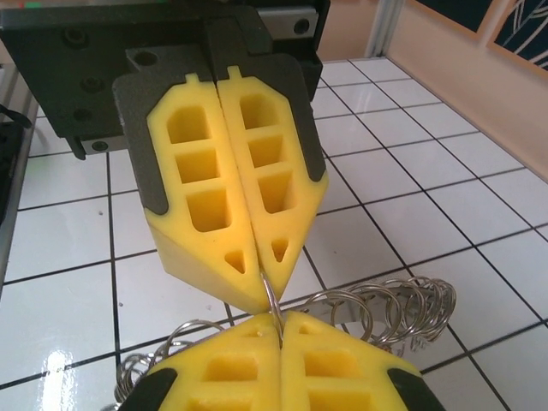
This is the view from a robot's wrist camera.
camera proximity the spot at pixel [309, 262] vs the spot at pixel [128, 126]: spot at pixel [128, 126]
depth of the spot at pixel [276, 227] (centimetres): 9
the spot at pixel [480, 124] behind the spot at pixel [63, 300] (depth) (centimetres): 30
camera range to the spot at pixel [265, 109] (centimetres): 10
